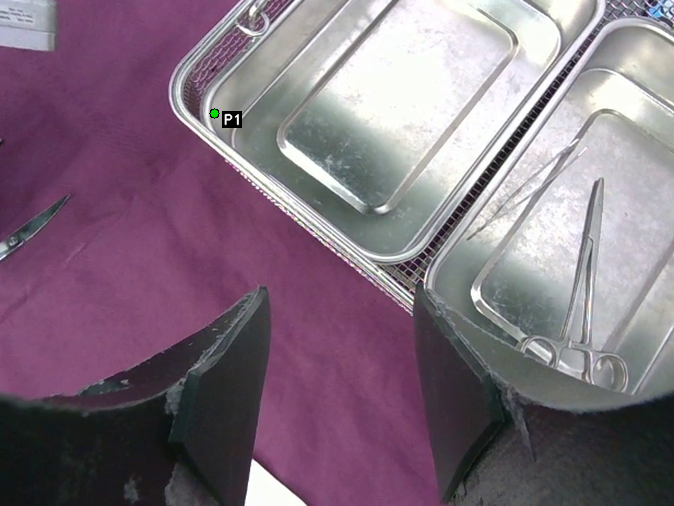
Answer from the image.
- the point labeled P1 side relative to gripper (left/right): left
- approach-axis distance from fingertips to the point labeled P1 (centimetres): 15.9
